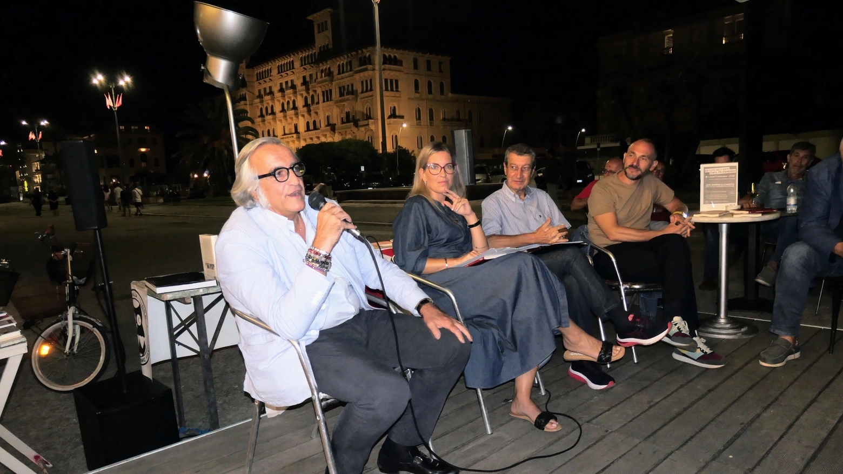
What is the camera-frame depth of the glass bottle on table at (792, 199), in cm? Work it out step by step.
Edges: (792, 183), (791, 213)
Real size parallel to the image plane ≈ 27.5 cm
Size in the image = sqrt((792 - 791)^2 + (213 - 183)^2) = 30 px
Focal length ≈ 540 px
Depth = focal length * real size / size in the image = 540 * 27.5 / 30 = 495.0 cm
